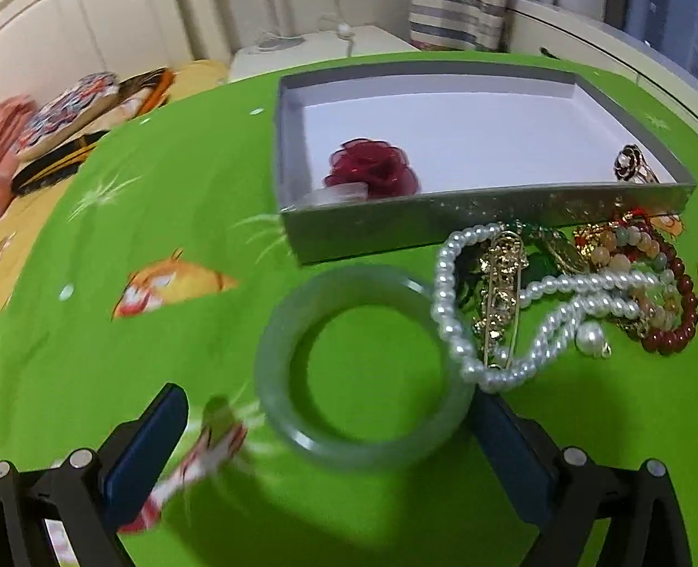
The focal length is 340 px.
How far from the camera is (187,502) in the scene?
0.318 ft

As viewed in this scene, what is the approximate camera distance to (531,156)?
0.194m

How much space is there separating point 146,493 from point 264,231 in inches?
5.22

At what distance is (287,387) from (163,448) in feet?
0.156

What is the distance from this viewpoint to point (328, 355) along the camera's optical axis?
0.129 meters

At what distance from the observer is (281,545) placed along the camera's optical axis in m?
0.089

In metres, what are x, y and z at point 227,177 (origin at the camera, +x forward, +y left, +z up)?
(0.202, 0.077, 0.069)

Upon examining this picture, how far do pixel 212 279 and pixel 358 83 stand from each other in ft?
0.646

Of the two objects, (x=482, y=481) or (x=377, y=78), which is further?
(x=377, y=78)

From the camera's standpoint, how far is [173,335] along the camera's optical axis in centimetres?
13.7

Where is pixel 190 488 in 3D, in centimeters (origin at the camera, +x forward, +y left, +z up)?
(10.0, 5.9, -7.7)

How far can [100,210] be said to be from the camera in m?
0.202

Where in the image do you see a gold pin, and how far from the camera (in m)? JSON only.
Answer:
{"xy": [501, 282], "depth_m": 0.130}

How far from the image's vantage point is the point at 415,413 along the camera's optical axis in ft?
0.375

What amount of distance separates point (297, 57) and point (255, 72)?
0.126 m

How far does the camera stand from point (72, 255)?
17.5cm

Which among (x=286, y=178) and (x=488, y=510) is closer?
(x=488, y=510)
